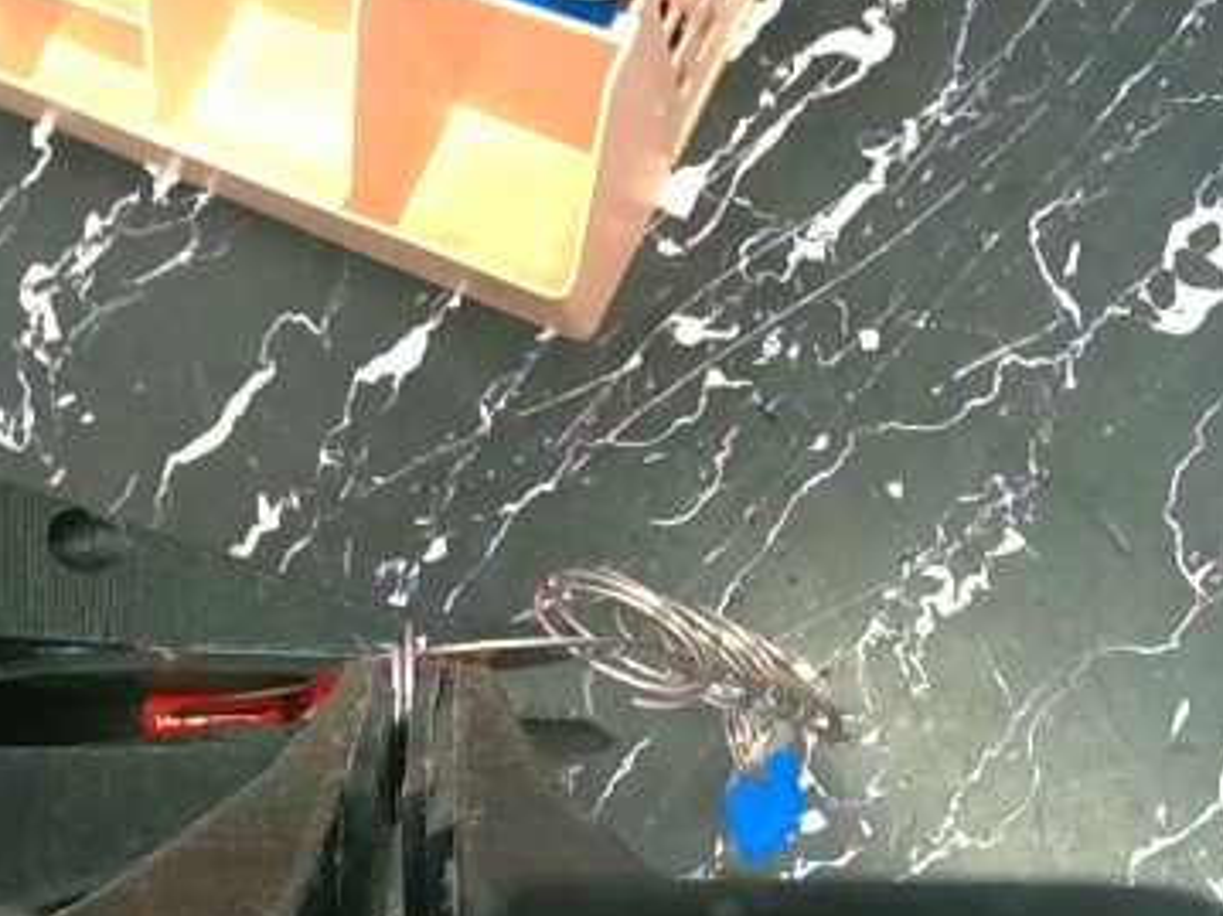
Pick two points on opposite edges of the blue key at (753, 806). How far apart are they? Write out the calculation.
Real size ≈ 2.4 cm
Opposite edges: (723, 810), (804, 802)
Size in pixels = √((804 − 723)² + (810 − 802)²) = 81 px
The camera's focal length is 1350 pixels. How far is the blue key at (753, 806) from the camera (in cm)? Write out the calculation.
Distance = focal length × real size ÷ size in pixels = 1350 × 2.4 ÷ 81 = 40.0 cm
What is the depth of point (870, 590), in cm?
40.8
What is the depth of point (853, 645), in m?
0.406
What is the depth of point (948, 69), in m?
0.430
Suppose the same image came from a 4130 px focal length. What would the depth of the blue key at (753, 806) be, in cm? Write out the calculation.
Distance = focal length × real size ÷ size in pixels = 4130 × 2.4 ÷ 81 = 122.4 cm
